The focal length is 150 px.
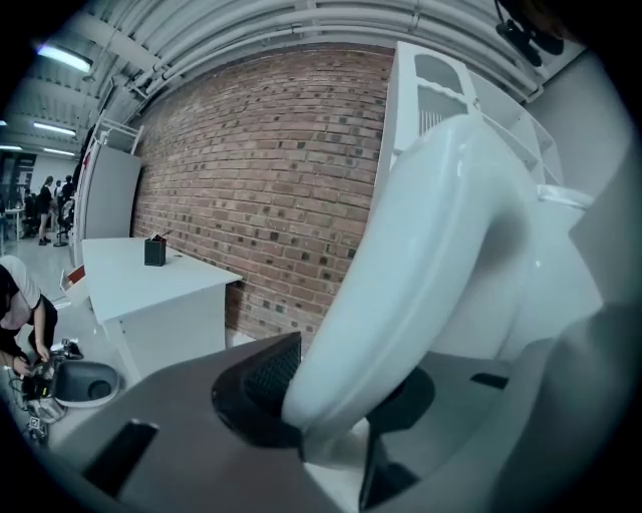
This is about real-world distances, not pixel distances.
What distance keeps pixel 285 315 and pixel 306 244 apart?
0.396 meters

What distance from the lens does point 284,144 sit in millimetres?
691

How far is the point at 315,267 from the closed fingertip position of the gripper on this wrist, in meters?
0.620

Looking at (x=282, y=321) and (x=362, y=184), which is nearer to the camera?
(x=362, y=184)

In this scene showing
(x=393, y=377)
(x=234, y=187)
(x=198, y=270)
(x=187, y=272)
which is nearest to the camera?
(x=393, y=377)

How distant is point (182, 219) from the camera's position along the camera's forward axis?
33.23 inches

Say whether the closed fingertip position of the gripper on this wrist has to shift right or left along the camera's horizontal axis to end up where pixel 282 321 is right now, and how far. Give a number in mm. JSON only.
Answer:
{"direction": "left", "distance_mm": 222}

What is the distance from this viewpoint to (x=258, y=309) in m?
0.801

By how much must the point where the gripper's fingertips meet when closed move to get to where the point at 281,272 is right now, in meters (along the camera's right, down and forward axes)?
(-0.212, 0.020, 0.648)

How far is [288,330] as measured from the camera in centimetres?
78.6

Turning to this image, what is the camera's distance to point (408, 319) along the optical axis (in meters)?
0.048

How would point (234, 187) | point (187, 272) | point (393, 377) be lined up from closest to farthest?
point (393, 377)
point (187, 272)
point (234, 187)

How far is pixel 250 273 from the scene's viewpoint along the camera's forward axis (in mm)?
787

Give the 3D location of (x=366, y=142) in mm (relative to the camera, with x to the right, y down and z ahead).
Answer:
(225, -572, 630)

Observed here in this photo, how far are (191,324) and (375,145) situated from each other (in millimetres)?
1153

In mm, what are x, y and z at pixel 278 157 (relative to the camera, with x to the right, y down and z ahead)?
(-227, -531, 703)

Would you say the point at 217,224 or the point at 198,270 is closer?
the point at 198,270

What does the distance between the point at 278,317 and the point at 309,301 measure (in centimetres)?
20.9

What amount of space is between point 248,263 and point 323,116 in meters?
0.904

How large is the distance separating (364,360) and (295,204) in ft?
2.434

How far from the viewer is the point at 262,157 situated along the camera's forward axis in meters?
0.715

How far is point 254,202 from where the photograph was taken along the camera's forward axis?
74.5cm

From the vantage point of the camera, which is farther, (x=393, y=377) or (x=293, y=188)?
(x=293, y=188)

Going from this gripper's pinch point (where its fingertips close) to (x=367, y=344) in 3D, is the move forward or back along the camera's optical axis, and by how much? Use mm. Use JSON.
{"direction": "back", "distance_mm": 60}

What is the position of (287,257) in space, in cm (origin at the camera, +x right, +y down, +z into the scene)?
(-16.9, -0.4, 74.5)

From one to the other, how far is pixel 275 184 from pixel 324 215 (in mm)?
309

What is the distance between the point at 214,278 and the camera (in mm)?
651
